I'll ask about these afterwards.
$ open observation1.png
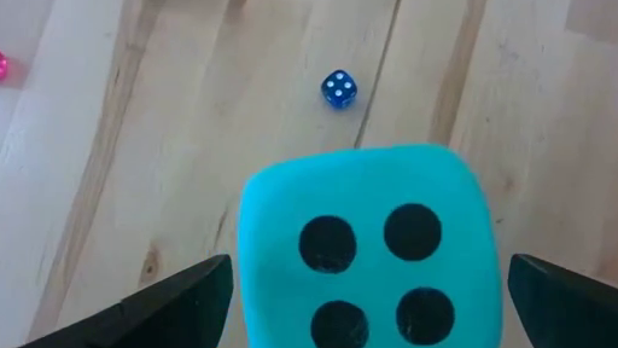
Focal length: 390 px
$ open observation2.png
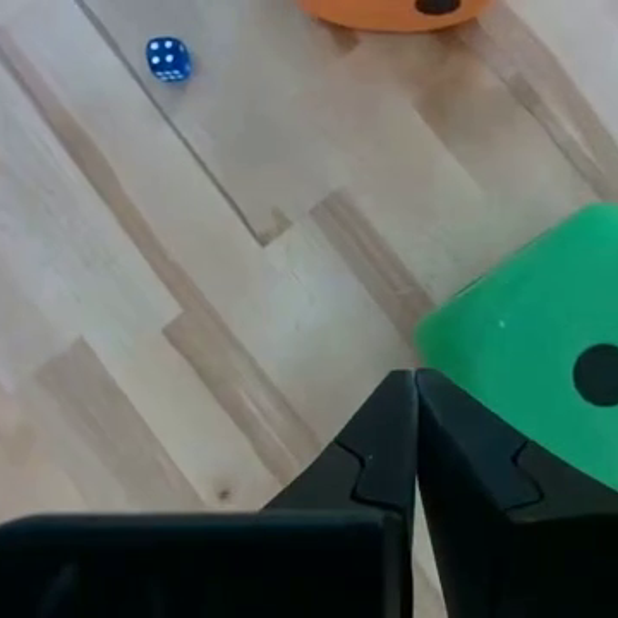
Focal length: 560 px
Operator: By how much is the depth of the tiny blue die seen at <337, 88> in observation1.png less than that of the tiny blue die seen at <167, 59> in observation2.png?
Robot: 1.8 in
